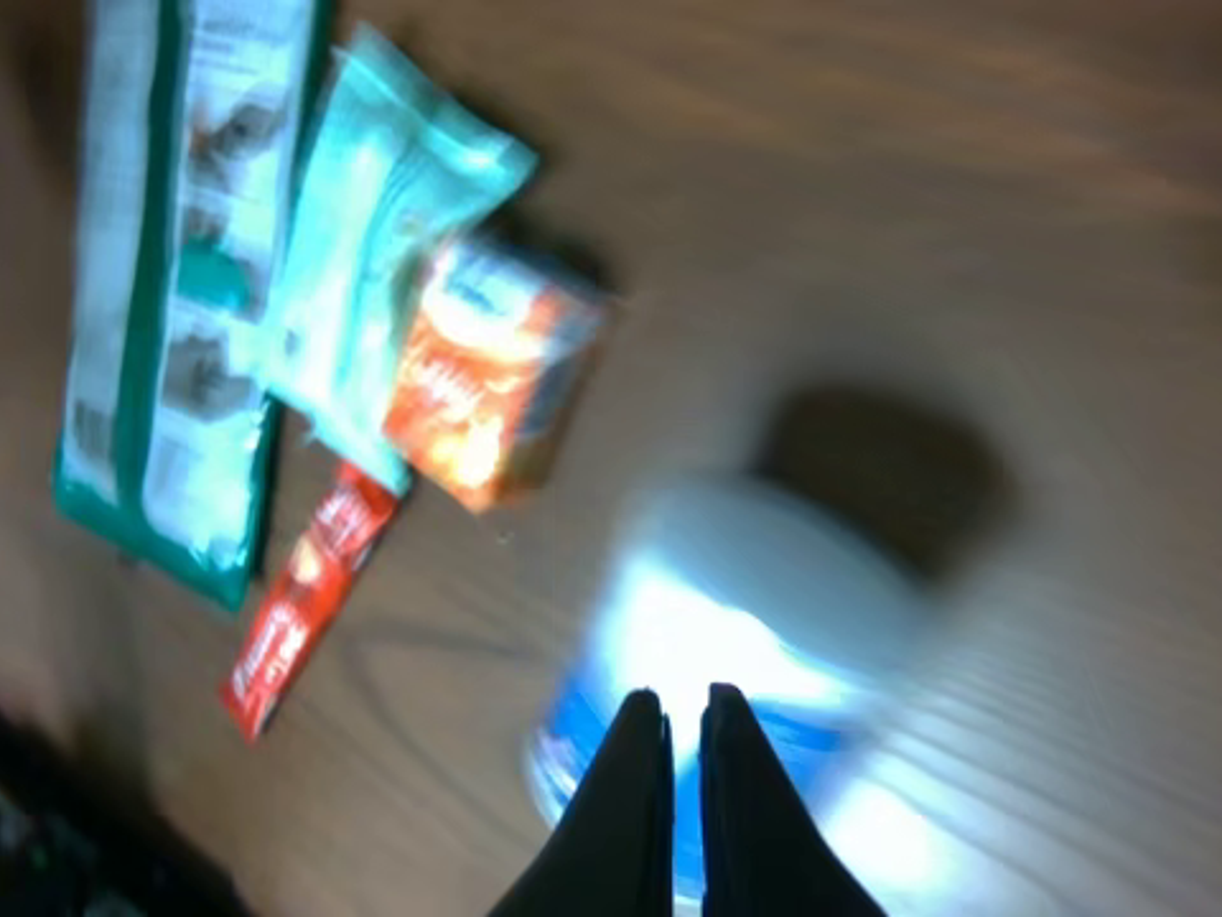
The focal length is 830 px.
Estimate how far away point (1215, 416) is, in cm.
19.1
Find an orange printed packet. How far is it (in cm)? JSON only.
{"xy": [505, 329], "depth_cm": 24.6}
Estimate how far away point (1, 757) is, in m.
0.458
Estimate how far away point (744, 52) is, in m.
0.232
